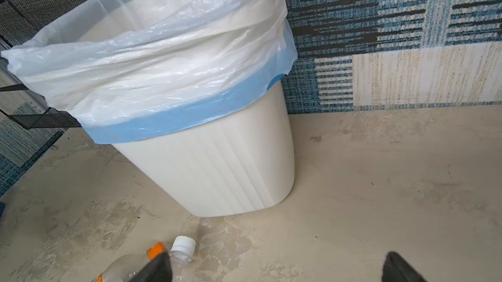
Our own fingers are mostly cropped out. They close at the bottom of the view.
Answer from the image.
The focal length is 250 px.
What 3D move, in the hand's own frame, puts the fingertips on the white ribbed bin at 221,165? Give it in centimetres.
Left: 6.6 cm, down: 8.8 cm and forward: 19.2 cm
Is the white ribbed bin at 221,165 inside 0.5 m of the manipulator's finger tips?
Yes
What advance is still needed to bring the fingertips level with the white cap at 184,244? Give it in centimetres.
18.3 cm
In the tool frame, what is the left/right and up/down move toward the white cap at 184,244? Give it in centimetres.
Left: 12.8 cm and down: 20.5 cm
